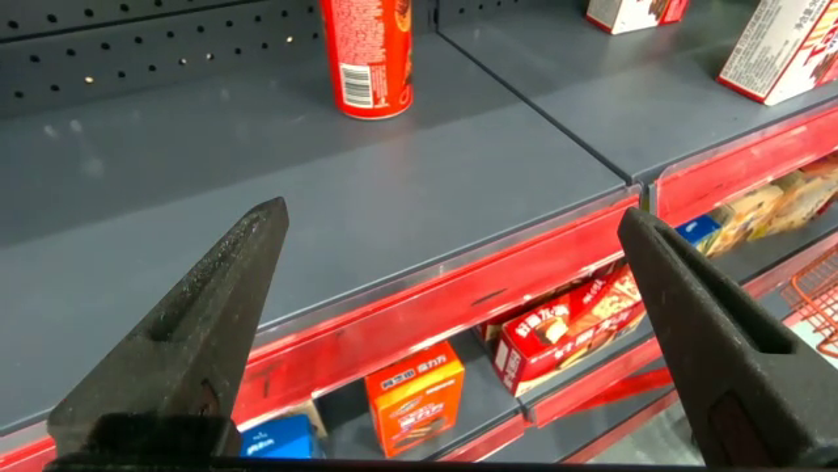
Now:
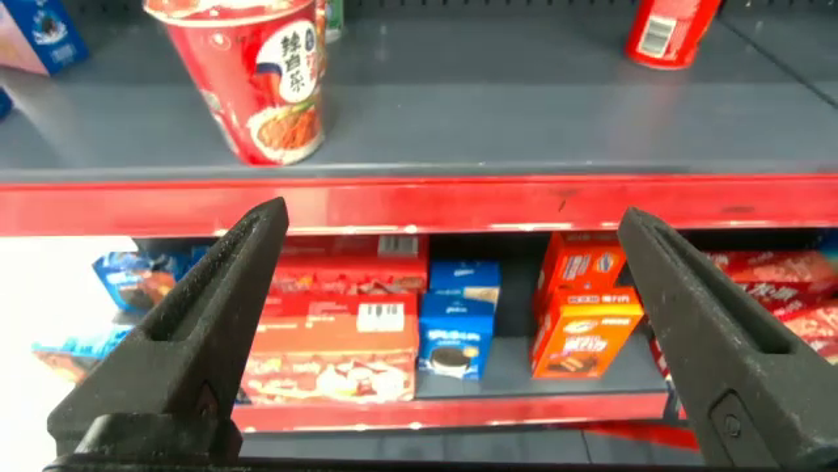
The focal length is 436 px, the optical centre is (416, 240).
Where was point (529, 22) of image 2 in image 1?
[218, 84]
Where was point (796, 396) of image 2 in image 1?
on the gripper
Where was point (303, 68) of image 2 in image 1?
out of view
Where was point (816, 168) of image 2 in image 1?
[552, 223]
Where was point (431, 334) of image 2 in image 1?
out of view
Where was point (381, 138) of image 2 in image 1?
out of view
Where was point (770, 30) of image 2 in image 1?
[487, 41]
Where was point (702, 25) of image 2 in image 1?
[401, 63]
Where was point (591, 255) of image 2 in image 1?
hidden
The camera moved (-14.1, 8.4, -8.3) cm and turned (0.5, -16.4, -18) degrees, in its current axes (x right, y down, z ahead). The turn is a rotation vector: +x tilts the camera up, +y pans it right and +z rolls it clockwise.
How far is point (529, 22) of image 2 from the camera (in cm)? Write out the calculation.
Match in image 1: (218, 84)
Lens distortion: small
With the camera's turn undone = (218, 84) rotated by (-0.5, 16.4, 18) degrees = (405, 67)
Shift in x = 405 - 529 = -124 px
Pixels from centre = 405 - 416 = -11 px
Depth = (focal length * move right - pixels from centre * move ahead) / shift = (436 * (-14.1) - (-11) * (-8.3)) / (-124) = (-6147.6 - 91.3) / (-124) = -6238.9 / (-124) = 50.3 cm
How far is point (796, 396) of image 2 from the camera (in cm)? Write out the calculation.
Match in image 1: it moves with the camera, so can't triangulate
Estimated depth: about 6.9 cm
